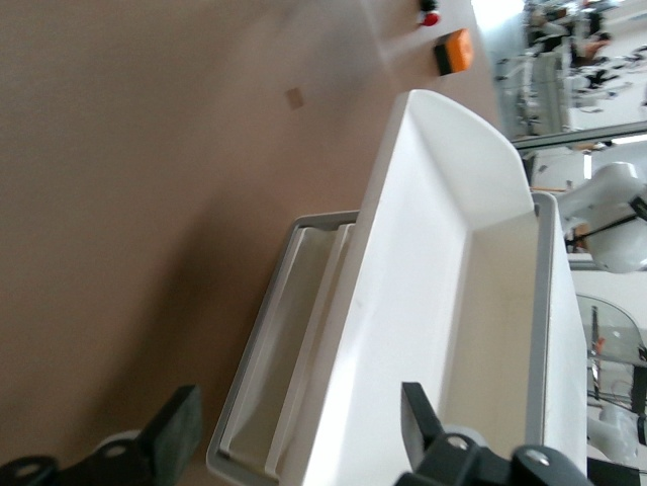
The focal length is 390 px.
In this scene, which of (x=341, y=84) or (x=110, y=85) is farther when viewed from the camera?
(x=341, y=84)

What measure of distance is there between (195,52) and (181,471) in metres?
0.378

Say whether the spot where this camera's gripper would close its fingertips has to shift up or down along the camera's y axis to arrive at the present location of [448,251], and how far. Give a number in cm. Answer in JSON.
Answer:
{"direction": "up", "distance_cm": 5.9}

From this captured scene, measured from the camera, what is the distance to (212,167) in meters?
0.397

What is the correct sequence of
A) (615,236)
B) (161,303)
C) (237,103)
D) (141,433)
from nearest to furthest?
(141,433)
(161,303)
(237,103)
(615,236)

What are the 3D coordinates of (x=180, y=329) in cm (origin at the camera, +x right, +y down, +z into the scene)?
(-13.5, 7.6, 36.2)

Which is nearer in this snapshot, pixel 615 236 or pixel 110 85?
pixel 110 85

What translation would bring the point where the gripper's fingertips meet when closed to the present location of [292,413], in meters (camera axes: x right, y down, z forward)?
(-0.020, 0.086, 0.186)

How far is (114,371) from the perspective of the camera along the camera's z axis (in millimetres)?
312

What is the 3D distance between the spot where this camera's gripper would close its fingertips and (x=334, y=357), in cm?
3.0

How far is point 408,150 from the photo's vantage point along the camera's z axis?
0.895 feet

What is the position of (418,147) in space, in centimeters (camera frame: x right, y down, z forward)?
(6.7, -7.4, 28.9)

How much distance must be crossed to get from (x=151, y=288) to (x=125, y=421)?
110 millimetres

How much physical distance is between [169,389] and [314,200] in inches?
11.51

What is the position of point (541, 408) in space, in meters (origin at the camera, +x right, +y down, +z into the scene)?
(0.136, 0.102, 0.246)

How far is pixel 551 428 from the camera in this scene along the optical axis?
0.821 ft

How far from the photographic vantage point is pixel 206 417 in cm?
38.1

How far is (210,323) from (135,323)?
0.077m

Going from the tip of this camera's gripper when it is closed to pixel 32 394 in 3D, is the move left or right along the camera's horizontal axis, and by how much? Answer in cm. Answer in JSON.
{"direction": "left", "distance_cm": 19.2}

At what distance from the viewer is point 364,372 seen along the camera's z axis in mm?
238

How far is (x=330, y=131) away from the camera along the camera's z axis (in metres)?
0.568

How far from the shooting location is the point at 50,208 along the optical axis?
28.0cm

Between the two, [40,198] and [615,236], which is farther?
[615,236]

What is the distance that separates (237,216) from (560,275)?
12.13 inches

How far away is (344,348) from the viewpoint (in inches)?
7.54

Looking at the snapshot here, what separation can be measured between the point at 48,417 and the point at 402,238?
28.1 centimetres

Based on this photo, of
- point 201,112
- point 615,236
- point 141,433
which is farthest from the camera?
point 615,236
